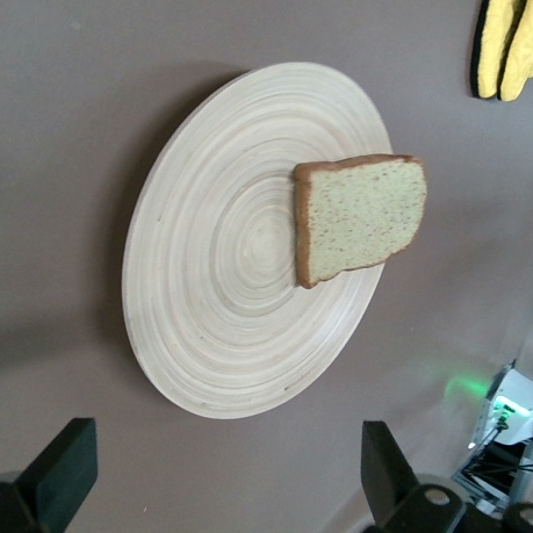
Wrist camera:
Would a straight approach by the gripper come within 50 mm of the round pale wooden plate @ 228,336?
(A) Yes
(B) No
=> (A)
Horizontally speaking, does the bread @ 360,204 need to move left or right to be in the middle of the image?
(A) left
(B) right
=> (A)
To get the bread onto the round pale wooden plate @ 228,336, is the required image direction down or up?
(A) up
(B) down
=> (B)
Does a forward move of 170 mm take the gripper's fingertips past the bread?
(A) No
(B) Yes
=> (A)
